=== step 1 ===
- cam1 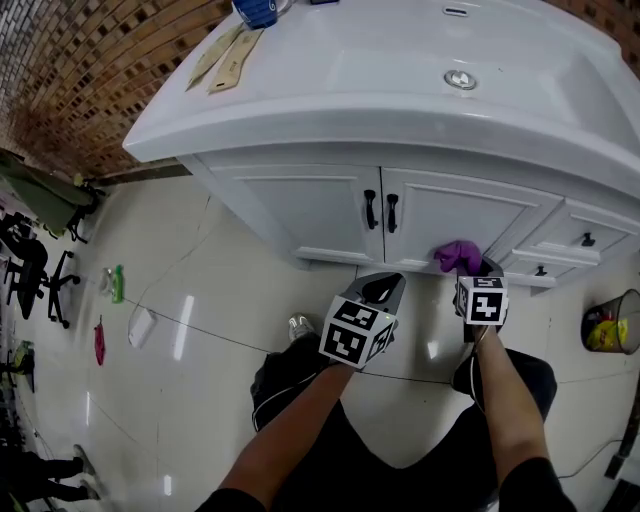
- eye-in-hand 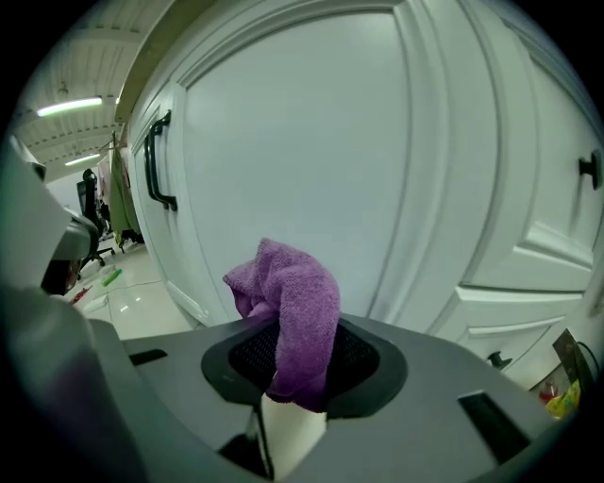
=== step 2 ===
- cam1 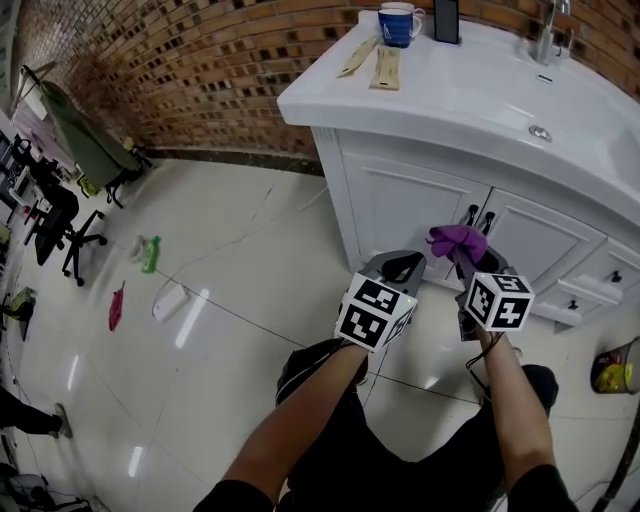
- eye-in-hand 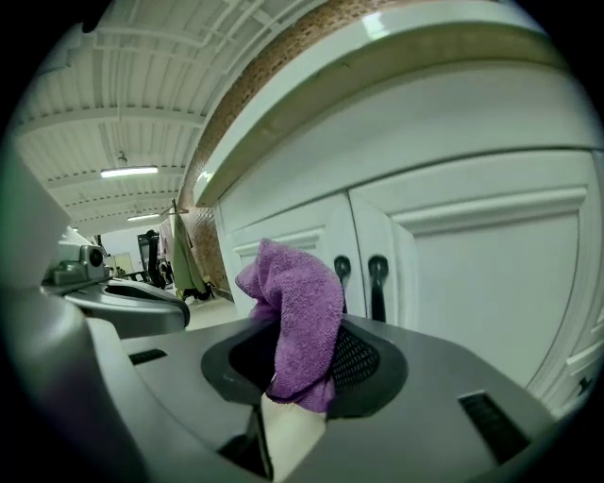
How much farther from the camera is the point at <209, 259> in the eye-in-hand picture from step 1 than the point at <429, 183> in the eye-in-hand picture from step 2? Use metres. 0.064
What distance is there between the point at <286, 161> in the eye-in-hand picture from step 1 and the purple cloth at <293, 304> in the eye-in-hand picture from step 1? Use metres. 0.076
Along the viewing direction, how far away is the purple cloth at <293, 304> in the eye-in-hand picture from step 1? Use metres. 0.064
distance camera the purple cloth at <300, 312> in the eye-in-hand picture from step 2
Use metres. 0.058
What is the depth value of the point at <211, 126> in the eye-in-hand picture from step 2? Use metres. 1.313
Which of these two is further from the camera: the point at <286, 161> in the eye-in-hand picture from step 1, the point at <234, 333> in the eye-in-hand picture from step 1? point at <286, 161> in the eye-in-hand picture from step 1
